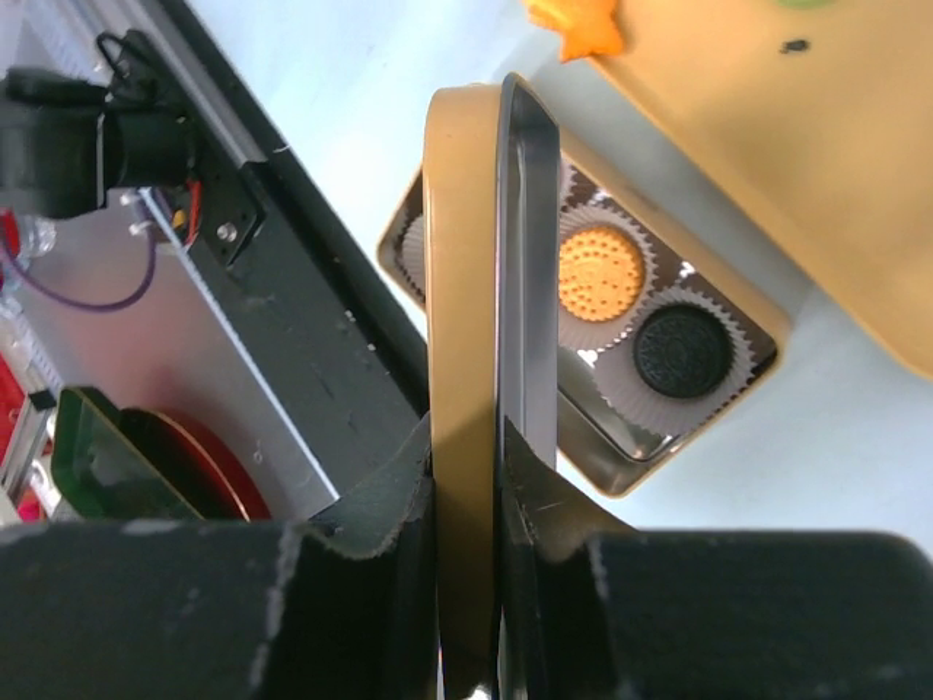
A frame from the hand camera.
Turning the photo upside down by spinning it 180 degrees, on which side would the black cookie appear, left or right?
Left.
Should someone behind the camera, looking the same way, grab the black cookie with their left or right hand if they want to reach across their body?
Left.
